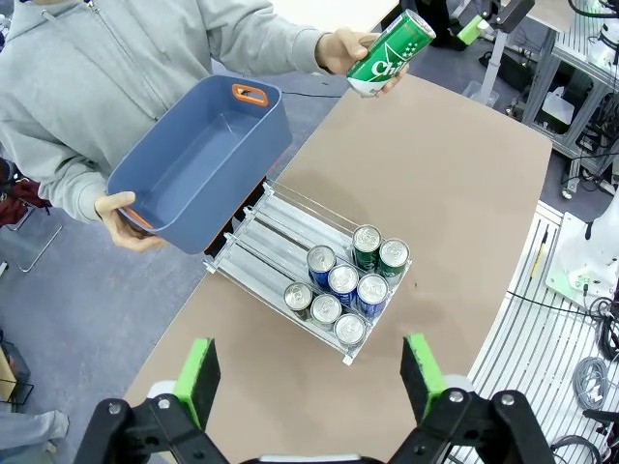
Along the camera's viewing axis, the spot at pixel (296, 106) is 2169 millimetres out.
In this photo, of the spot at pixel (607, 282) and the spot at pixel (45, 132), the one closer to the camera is the spot at pixel (45, 132).
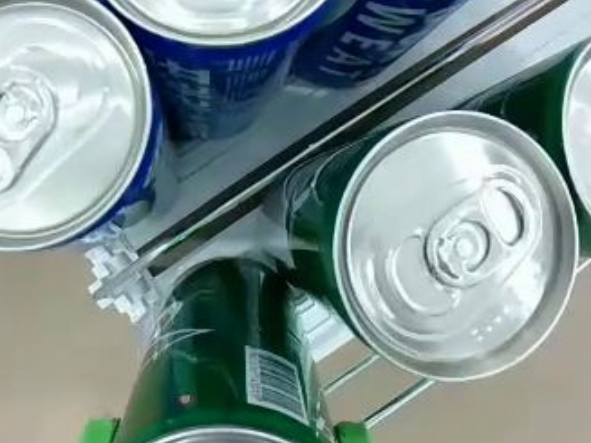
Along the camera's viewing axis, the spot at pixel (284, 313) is 175 millimetres out.
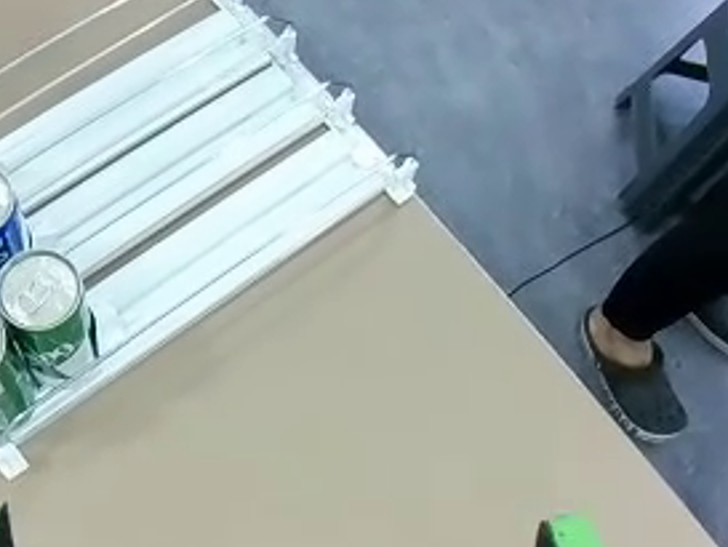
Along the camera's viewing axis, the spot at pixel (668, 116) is 1907 millimetres out.
